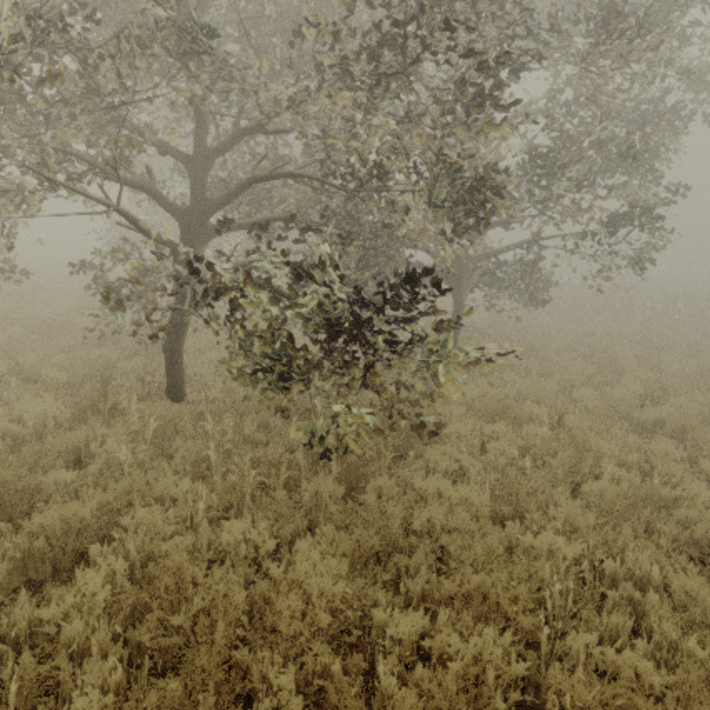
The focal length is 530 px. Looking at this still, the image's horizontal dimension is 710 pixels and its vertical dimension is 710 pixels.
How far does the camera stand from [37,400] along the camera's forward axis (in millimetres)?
7832

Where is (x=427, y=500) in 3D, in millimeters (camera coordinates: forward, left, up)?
(6194, -788, -1589)

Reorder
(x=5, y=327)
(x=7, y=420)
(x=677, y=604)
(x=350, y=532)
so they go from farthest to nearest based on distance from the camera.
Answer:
1. (x=5, y=327)
2. (x=7, y=420)
3. (x=350, y=532)
4. (x=677, y=604)

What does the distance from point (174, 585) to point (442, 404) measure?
21.2 feet

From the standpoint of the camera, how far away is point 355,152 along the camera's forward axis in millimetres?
6016

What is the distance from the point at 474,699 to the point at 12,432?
6.53 metres

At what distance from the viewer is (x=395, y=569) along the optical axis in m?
5.50

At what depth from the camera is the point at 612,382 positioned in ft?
40.8

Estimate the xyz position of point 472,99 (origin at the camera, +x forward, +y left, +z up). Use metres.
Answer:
(6.13, -1.39, 3.06)

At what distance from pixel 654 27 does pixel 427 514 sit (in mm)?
10356

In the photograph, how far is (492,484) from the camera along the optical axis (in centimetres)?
693

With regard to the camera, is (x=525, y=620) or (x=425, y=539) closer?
(x=525, y=620)

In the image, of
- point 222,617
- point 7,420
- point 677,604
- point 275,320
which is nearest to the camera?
point 222,617

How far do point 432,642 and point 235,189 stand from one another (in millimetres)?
6445

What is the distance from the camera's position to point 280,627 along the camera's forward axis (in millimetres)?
3975

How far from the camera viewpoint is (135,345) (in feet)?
39.0

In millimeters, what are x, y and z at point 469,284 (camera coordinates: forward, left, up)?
(13961, -2945, 1909)

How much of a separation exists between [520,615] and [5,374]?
905cm

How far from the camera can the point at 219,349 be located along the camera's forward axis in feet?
37.7

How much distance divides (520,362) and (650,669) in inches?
389

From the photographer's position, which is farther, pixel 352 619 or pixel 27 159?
pixel 27 159

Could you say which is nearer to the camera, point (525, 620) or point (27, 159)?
point (525, 620)

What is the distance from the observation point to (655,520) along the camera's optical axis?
637cm
